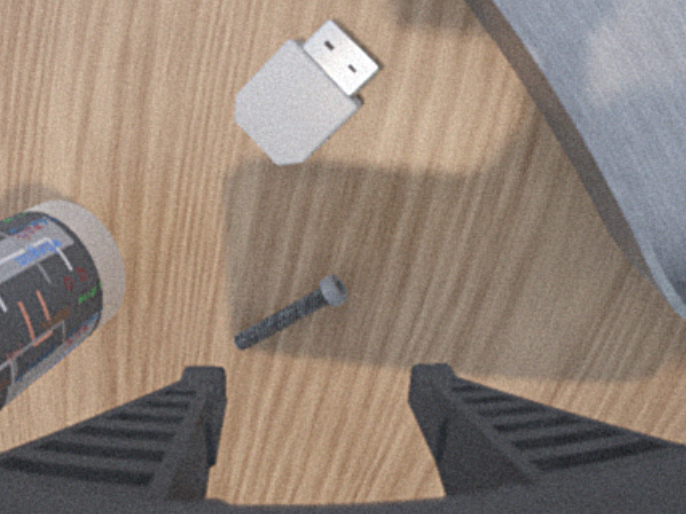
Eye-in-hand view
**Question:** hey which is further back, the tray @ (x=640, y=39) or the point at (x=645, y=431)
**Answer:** the point at (x=645, y=431)

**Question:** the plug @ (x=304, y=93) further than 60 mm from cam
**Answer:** yes

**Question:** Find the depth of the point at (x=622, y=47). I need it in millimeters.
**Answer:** 123 mm

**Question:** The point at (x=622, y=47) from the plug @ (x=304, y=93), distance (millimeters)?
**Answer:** 88 mm

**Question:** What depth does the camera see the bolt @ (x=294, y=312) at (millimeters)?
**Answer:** 160 mm

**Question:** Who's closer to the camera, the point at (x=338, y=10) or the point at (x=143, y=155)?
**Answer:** the point at (x=338, y=10)

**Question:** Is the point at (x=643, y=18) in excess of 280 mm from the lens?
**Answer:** no

